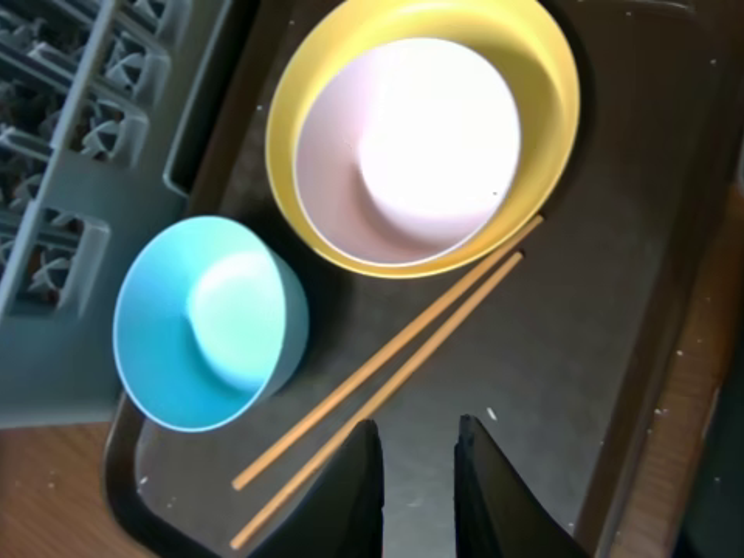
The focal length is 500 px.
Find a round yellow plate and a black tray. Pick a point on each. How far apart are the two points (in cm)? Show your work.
Round yellow plate: at (507, 28), depth ≈ 28.5 cm
Black tray: at (555, 355), depth ≈ 26.1 cm
Offset in the image plane ≈ 18.4 cm
Depth offset = 28.5 - 26.1 = 2.4 cm
Straight-line distance = sqrt(offset in the image plane^2 + depth offset^2) = sqrt(18.4^2 + 2.4^2) = 18.6 cm
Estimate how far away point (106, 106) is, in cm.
28.2
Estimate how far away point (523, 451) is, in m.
0.259
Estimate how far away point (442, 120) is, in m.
0.290
